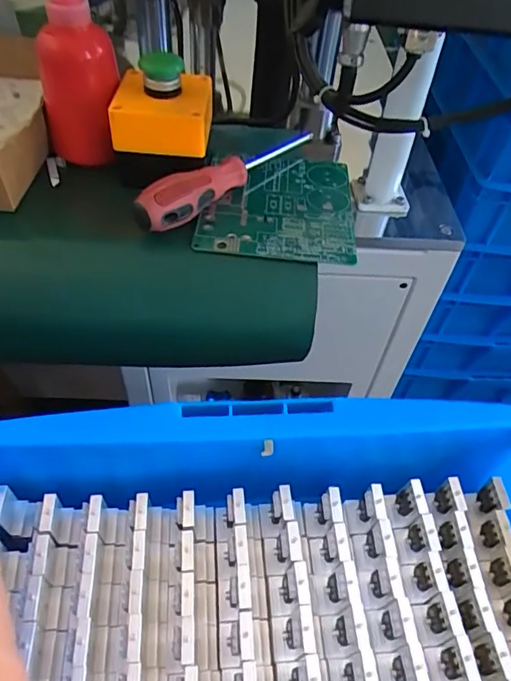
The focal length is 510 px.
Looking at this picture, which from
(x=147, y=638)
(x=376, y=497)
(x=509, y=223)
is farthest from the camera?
(x=509, y=223)

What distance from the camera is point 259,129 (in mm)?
497

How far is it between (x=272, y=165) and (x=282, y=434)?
0.25 metres

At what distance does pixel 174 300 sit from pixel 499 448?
0.27 metres

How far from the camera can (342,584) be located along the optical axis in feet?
1.05

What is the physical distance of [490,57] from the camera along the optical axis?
70.6 centimetres

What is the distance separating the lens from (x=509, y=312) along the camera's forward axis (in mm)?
896

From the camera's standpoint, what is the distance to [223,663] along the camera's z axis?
12.40 inches

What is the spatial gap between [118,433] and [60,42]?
0.29m

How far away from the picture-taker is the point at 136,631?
0.974ft

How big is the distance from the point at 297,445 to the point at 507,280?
0.66 meters

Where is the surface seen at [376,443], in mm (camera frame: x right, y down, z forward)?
(84, 72, 352)

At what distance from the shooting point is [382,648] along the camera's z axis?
0.33 meters

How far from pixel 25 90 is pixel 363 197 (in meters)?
0.38

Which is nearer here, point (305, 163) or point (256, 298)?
point (256, 298)

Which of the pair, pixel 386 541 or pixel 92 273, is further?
pixel 92 273

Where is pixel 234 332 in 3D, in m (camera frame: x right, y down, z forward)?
(-0.016, -0.006, 0.385)

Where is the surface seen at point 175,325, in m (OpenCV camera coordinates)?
(-0.061, -0.012, 0.385)

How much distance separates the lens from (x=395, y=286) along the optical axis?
0.62m

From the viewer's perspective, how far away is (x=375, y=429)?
0.35 metres

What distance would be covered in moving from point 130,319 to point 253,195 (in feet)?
0.53

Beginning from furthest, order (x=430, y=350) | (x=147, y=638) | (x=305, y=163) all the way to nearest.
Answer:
1. (x=430, y=350)
2. (x=305, y=163)
3. (x=147, y=638)

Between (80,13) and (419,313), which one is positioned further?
(419,313)
